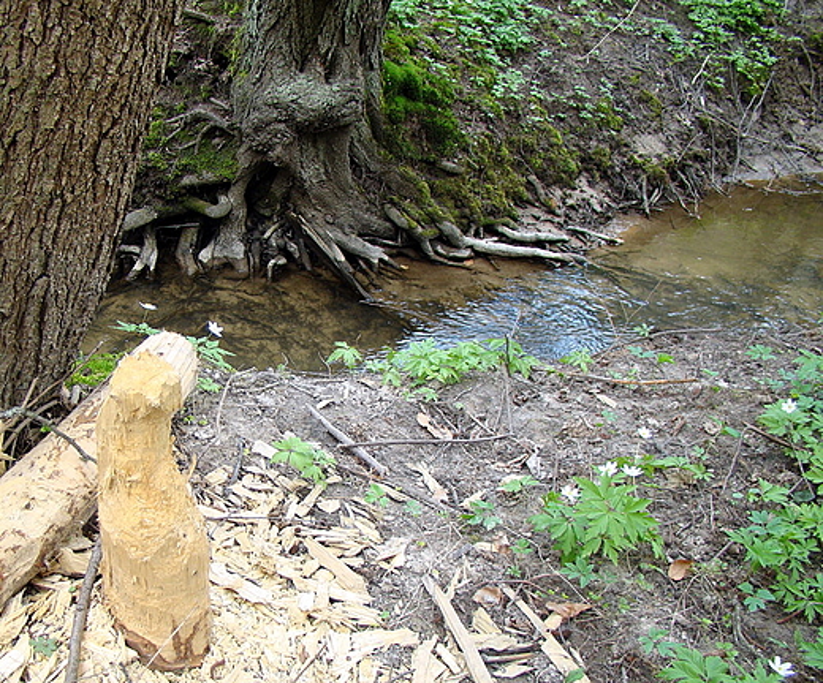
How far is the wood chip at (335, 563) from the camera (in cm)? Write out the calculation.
Endpoints: (303, 542), (368, 594)
Actual size ≈ 32.7 cm
Size in the image = √((368 − 303)² + (594 − 542)²) = 83 px
Focal length ≈ 650 px
Depth = focal length × actual size ÷ size in the image = 650 × 32.7 ÷ 83 = 256.1 cm
